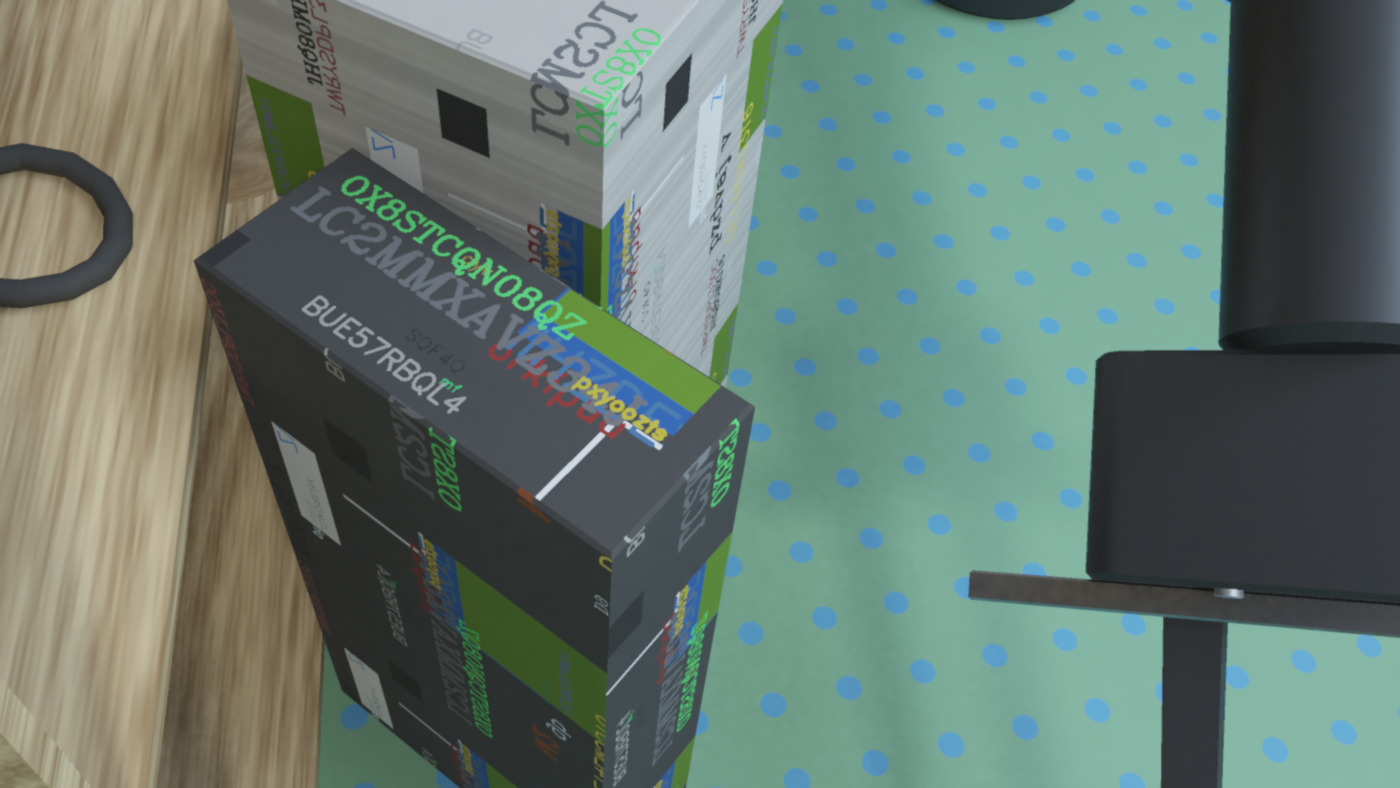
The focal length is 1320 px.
Operator: Camera distance of the box seen at (482, 485), in mm? Number only.
Robot: 213
Operator: What is the distance between the camera and pixel (213, 57), in mm? Number only.
Robot: 303
Operator: From this vantage point, how far off is pixel (1381, 153), in mm? Number only.
Robot: 232
